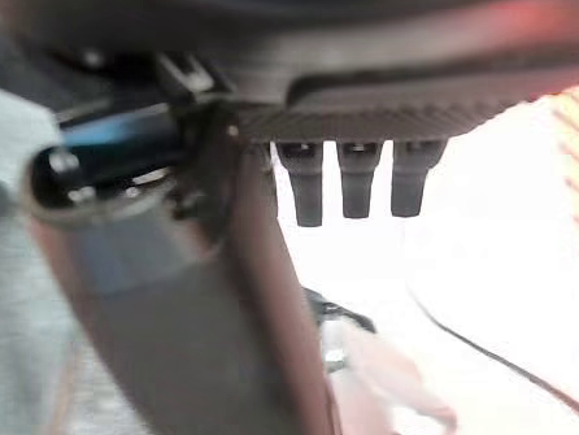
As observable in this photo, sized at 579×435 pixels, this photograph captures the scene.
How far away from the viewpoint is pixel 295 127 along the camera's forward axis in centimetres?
6.6

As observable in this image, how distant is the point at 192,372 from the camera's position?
0.221 ft

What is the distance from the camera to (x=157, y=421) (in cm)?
7.2

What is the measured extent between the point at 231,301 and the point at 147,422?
0.032 metres

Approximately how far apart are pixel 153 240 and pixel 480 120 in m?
0.056

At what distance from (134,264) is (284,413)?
0.151ft

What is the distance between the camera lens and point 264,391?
0.073 metres

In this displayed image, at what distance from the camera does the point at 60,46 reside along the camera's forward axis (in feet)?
0.168

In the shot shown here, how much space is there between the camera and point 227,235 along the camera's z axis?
0.060m

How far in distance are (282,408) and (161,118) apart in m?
0.059

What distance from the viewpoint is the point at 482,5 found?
0.043 meters

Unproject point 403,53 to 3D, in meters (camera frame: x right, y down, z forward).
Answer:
(0.014, -0.020, 0.048)

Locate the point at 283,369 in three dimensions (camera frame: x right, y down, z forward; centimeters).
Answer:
(-0.1, 3.0, 7.4)

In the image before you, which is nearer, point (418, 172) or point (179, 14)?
point (179, 14)

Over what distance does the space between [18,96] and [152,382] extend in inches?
1.85

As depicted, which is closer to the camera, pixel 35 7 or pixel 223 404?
pixel 35 7

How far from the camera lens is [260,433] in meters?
0.079

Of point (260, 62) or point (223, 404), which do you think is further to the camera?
point (223, 404)

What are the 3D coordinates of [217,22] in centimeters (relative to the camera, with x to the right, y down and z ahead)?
(-0.8, -2.2, 4.6)

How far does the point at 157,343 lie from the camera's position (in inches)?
2.47

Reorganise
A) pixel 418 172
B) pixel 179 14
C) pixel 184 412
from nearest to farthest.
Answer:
pixel 179 14, pixel 184 412, pixel 418 172

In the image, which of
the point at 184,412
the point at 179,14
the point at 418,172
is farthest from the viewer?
the point at 418,172

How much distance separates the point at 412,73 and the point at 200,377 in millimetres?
59
